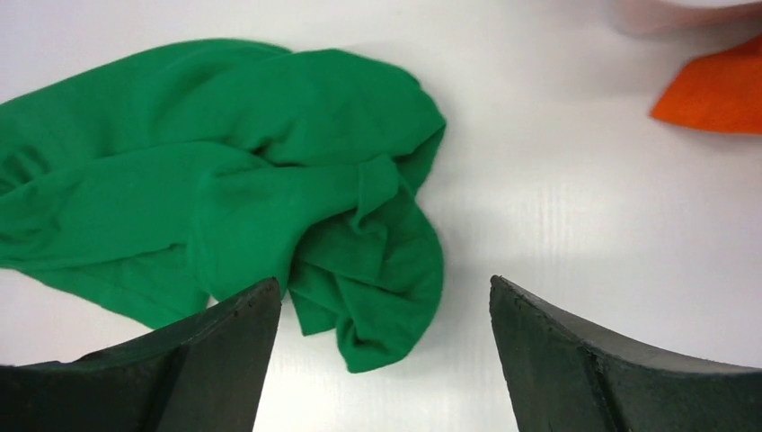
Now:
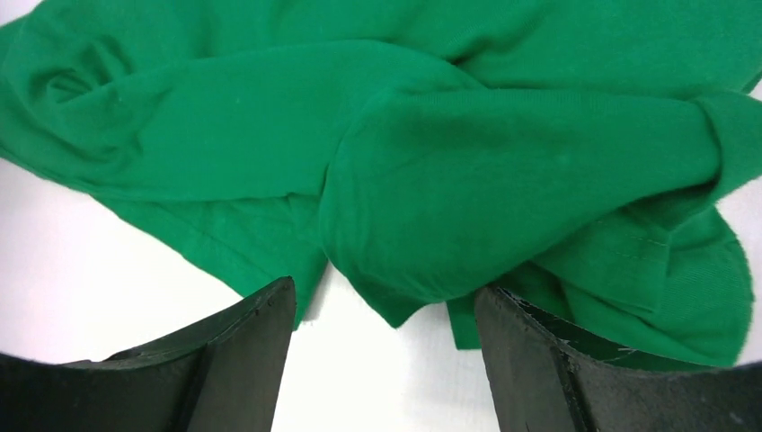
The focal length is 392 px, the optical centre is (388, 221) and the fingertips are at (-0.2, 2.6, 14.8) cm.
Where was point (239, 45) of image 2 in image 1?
[131, 145]
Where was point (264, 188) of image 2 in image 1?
[155, 243]
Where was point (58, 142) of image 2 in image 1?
out of view
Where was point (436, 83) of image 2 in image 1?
[238, 166]
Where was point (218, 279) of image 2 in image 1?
[131, 318]
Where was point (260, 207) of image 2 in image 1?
[156, 258]
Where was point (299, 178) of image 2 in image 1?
[176, 233]
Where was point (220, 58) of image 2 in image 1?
[113, 157]
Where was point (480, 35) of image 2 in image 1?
[263, 136]
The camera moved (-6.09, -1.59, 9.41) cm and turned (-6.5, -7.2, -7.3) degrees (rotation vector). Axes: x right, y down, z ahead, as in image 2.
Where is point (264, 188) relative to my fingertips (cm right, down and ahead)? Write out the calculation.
Same point in image 1: (155, 243)
Lens distortion: too large to triangulate
Estimated depth ≈ 19.0 cm
Right of the camera = (x - centre x) × depth / focal length = (264 - 388) × 19.0 / 392 = -6.0 cm
Down from the camera = (y - centre y) × depth / focal length = (188 - 221) × 19.0 / 392 = -1.6 cm
Offset = (right, down, depth) - fingertips = (-6.0, -1.6, 19.0) - (-0.2, 2.6, 14.8) = (-5.8, -4.2, 4.2) cm
Would the fingertips close on that exact spot? no
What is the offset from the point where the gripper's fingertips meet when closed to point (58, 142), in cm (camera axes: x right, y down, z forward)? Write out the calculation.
Same point in image 1: out of view, so can't triangulate
Estimated depth ≈ 24.8 cm
Right of the camera ≈ -21.2 cm
Down from the camera ≈ -5.1 cm
Offset = (right, down, depth) - fingertips = (-21.2, -5.1, 24.8) - (-0.2, 2.6, 14.8) = (-21.0, -7.7, 10.0) cm
Would the fingertips close on that exact spot? no
